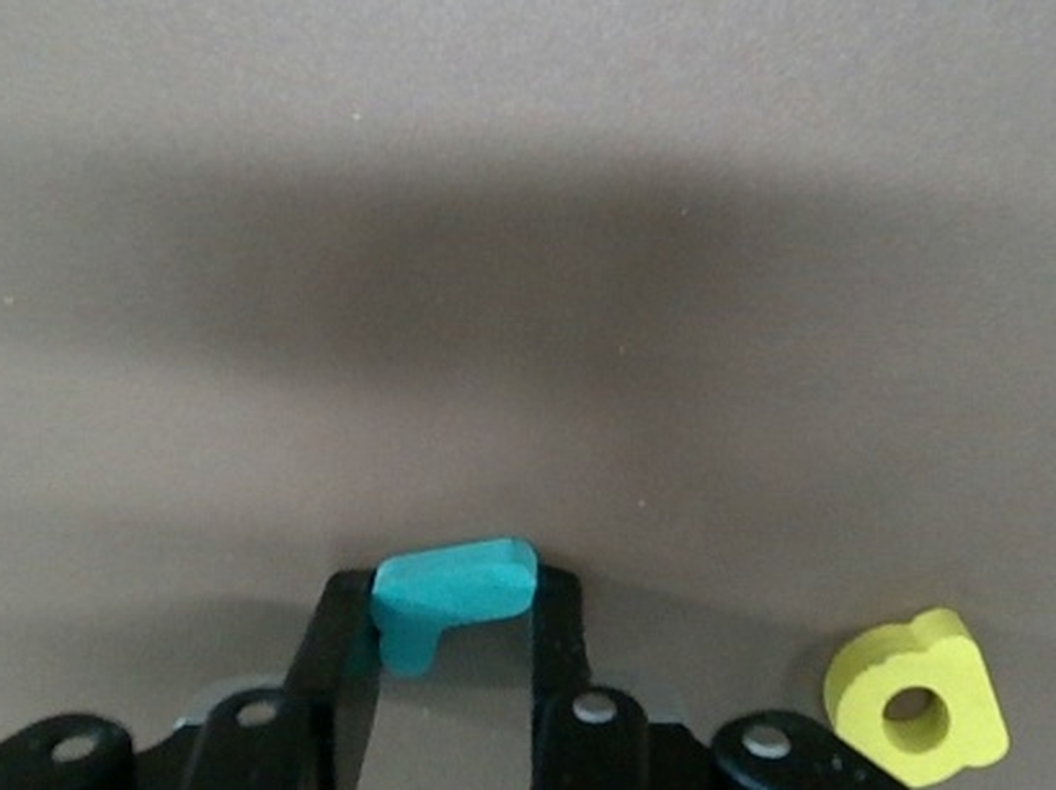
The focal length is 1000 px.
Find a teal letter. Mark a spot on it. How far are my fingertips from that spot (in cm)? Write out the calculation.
Where the fingertips would meet: at (448, 632), depth ≈ 16.4 cm
Teal letter: at (453, 589), depth ≈ 14.9 cm
Forward = object depth - fingertip depth = 14.9 - 16.4 = -1.5 cm
Right of the fingertips ≈ 0.2 cm
Down from the fingertips ≈ -1.2 cm
Distance = √(forward² + right² + down²) = √((-1.5)² + 0.2² + (-1.2)²) = 1.9 cm
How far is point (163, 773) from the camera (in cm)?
11.3
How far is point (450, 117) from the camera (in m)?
0.14
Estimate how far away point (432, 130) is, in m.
0.14
